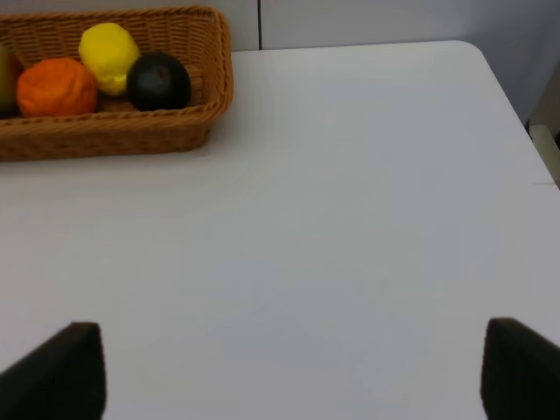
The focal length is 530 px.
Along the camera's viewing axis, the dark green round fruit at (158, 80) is 51.1 cm out.
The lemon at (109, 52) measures 5.3 cm across.
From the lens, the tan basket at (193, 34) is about 60.1 cm away.
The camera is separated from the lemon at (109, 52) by 53.0 cm.
